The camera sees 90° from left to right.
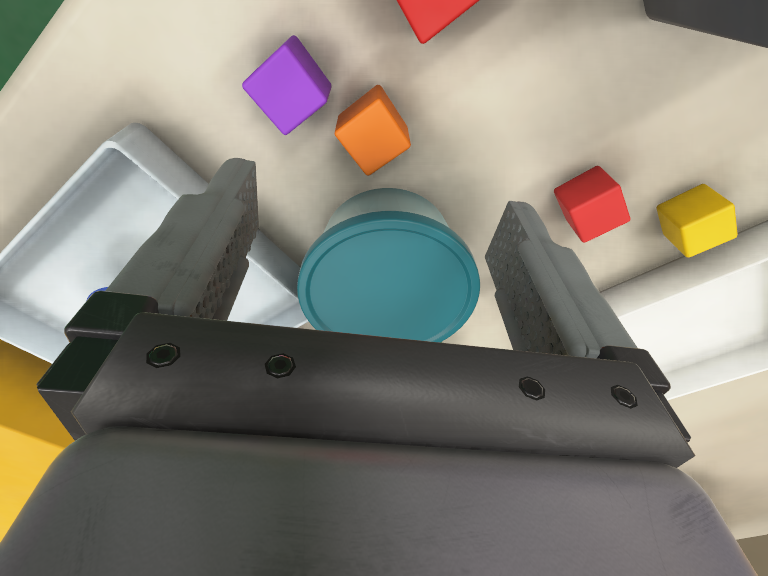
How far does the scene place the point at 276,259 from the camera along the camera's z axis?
0.249m

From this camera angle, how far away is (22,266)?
10.37 inches

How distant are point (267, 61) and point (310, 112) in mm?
26

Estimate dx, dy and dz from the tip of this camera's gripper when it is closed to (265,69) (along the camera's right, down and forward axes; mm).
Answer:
(-50, -65, 14)

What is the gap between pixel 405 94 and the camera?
0.651ft

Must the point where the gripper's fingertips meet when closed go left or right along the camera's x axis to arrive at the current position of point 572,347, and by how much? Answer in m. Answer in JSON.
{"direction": "right", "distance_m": 0.048}

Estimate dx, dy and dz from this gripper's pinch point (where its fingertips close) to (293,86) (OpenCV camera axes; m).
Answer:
(-0.039, -0.060, 0.019)

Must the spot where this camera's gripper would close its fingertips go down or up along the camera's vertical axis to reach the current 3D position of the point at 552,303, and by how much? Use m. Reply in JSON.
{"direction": "down", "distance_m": 0.034}

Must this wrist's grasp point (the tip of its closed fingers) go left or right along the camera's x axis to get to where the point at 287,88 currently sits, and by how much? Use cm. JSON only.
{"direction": "left", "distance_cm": 4.2}

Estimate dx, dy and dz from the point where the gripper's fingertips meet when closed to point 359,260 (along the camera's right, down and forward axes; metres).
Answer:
(-0.012, 0.015, 0.052)

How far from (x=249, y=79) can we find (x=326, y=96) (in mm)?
34

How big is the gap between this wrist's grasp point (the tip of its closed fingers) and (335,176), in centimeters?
9.0

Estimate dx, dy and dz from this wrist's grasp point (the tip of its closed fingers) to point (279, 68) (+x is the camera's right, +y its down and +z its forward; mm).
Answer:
(-44, -65, 14)

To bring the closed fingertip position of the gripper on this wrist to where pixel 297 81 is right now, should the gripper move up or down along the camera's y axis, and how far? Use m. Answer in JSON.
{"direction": "up", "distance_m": 0.062}

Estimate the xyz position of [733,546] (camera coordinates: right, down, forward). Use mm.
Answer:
(47, 35, 52)

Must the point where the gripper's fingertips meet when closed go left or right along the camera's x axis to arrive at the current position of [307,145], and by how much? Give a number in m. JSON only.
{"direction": "left", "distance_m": 0.042}

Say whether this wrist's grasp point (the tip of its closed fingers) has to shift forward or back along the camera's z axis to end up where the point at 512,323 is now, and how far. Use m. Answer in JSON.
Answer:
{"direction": "back", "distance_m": 0.022}

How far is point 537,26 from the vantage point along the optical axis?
18.0 cm

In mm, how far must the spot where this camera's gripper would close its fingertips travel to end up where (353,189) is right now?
90

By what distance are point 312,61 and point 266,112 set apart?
1.34 inches
